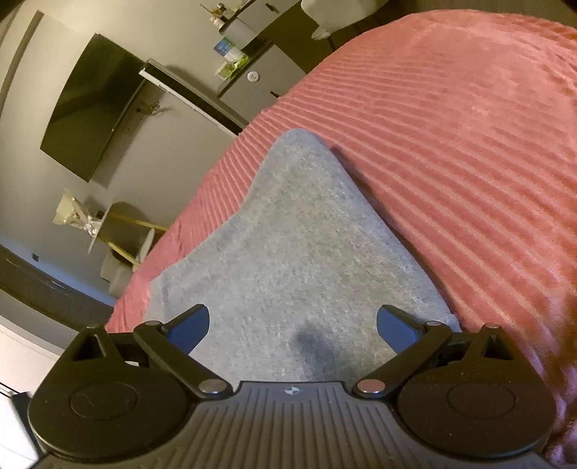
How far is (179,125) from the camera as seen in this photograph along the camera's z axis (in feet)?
5.278

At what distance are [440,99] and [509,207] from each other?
13.5 cm

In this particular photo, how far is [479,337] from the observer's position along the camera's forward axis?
6.9cm

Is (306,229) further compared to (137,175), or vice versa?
(137,175)

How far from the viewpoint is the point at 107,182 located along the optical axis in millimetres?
1704

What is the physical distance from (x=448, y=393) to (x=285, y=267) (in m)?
0.187

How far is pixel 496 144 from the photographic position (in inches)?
5.64

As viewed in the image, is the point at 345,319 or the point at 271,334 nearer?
the point at 345,319

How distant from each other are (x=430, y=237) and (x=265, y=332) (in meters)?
0.148

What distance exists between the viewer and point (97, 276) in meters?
2.193

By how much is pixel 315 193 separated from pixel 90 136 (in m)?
1.979

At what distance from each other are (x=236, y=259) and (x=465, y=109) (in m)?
0.273

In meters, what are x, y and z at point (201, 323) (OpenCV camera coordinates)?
(-0.043, 0.037, 0.118)

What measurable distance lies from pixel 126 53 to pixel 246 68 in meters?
0.877

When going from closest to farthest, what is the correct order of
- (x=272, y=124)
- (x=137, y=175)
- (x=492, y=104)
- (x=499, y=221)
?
(x=499, y=221) → (x=492, y=104) → (x=272, y=124) → (x=137, y=175)

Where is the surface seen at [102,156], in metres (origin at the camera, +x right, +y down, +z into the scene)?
(-1.434, -0.666, 1.550)

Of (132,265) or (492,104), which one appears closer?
(492,104)

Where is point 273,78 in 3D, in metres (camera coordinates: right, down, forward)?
(-0.102, -0.834, 1.156)

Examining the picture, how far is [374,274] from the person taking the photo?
0.541 ft

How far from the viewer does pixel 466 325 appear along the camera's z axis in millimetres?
119

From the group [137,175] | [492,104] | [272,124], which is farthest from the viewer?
[137,175]

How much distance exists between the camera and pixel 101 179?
1674 millimetres

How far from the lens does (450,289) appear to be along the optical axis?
5.31 inches
